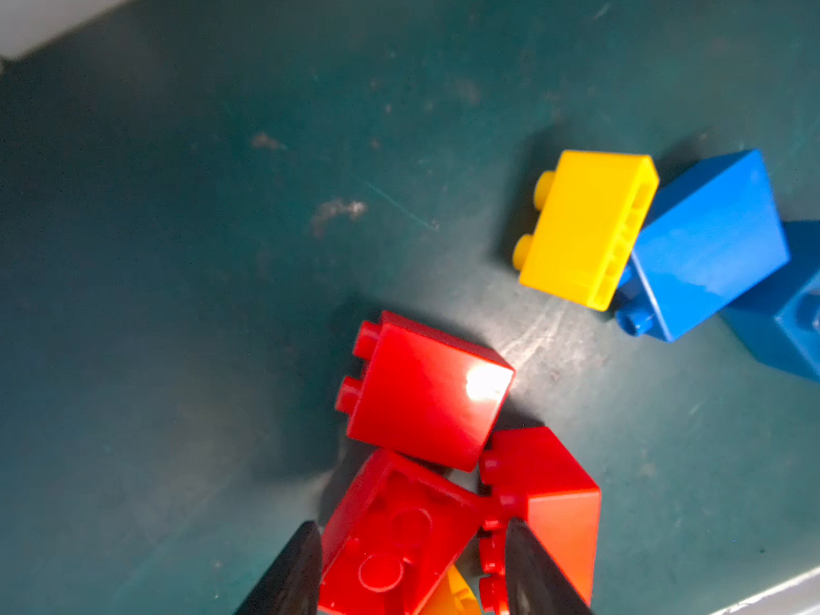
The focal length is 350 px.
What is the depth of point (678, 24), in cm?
9.4
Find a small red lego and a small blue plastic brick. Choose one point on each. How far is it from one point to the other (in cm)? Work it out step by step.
Small red lego: at (423, 405), depth: about 9.7 cm
Small blue plastic brick: at (809, 321), depth: about 9.3 cm
Offset in the image plane: about 10.4 cm
Depth offset = 9.7 - 9.3 = 0.4 cm
Distance = sqrt(offset in the image plane^2 + depth offset^2) = sqrt(10.4^2 + 0.4^2) = 10.4 cm
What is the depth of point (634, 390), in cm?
12.1
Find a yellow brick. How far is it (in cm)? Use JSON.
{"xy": [595, 196], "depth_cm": 8.2}
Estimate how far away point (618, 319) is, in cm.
10.5
